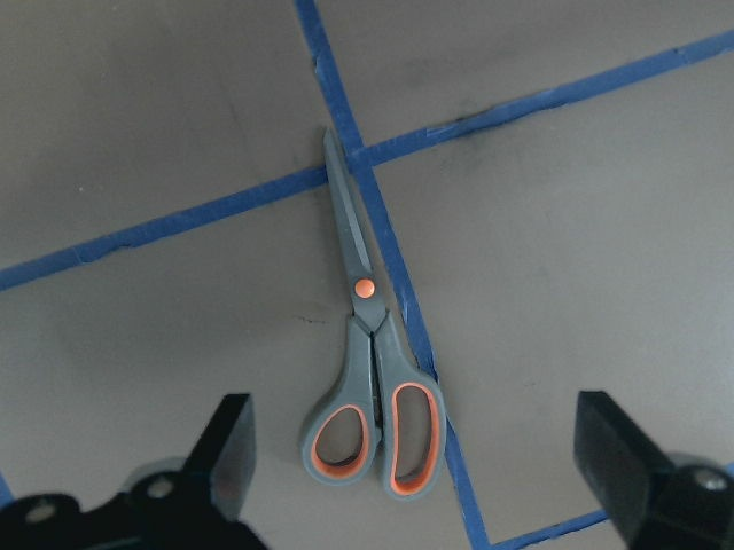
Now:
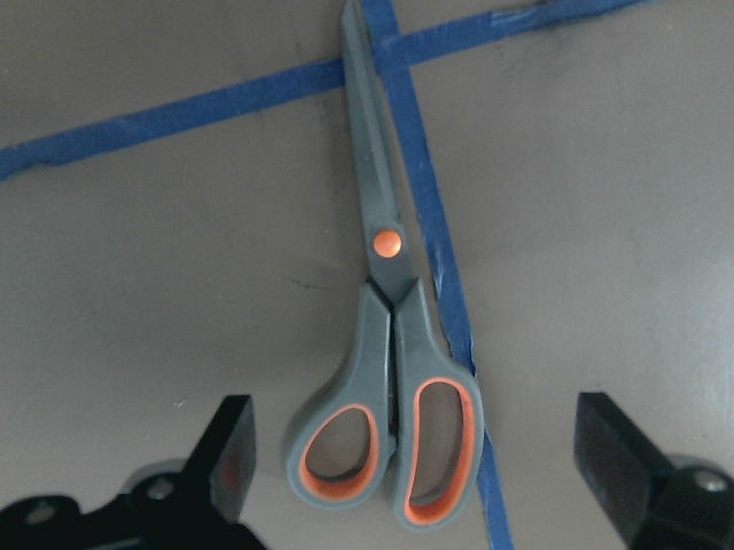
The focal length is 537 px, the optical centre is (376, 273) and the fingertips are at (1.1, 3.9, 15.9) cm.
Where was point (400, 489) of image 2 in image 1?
[387, 468]
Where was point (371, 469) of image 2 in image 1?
[364, 453]
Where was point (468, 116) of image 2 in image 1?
[416, 197]
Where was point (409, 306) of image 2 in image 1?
[384, 331]
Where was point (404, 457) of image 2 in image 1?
[388, 443]
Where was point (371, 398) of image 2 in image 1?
[360, 399]
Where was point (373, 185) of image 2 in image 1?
[352, 247]
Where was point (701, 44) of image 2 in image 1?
[576, 138]
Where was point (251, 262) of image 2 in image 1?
[269, 306]
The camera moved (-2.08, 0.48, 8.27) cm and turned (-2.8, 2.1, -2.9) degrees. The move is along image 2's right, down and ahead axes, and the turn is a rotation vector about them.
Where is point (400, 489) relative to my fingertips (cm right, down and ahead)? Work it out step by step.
In image 1: (387, 468)
Lens distortion: small
With the camera's turn undone = (387, 468) rotated by (2.8, -2.1, 2.9) degrees = (358, 439)
Parallax in y = 439 - 489 = -50 px
Pixels from centre = 439 - 273 = 166 px
Depth = (focal length * move down - pixels from centre * move ahead) / parallax = (537 * 0.48 - 166 * 8.27) / (-50) = (257.76 - 1372.82) / (-50) = -1115.06 / (-50) = 22.3 cm
Right of the camera = (x - centre x) * depth / focal length = (400 - 376) * 22.3 / 537 = 1.0 cm
Down from the camera = (y - centre y) * depth / focal length = (489 - 273) * 22.3 / 537 = 9.0 cm
From the fingertips = (right, down, depth) - fingertips = (1.0, 9.0, 22.3) - (1.1, 3.9, 15.9) = (-0.1, 5.1, 6.4) cm
Between the fingers? no
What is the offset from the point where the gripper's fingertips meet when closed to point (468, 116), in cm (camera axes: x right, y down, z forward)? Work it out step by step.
In image 1: (416, 197)
Lens distortion: small
With the camera's turn undone = (416, 197) rotated by (2.8, -2.1, 2.9) degrees = (401, 172)
Parallax in x = 401 - 468 = -67 px
Pixels from centre = 401 - 376 = 25 px
Depth = (focal length * move right - pixels from centre * move ahead) / parallax = (537 * (-2.08) - 25 * 8.27) / (-67) = (-1116.96 - 206.75) / (-67) = -1323.71 / (-67) = 19.8 cm
Right of the camera = (x - centre x) * depth / focal length = (468 - 376) * 19.8 / 537 = 3.4 cm
Down from the camera = (y - centre y) * depth / focal length = (116 - 273) * 19.8 / 537 = -5.8 cm
From the fingertips = (right, down, depth) - fingertips = (3.4, -5.8, 19.8) - (1.1, 3.9, 15.9) = (2.3, -9.7, 3.9) cm
Between the fingers? no
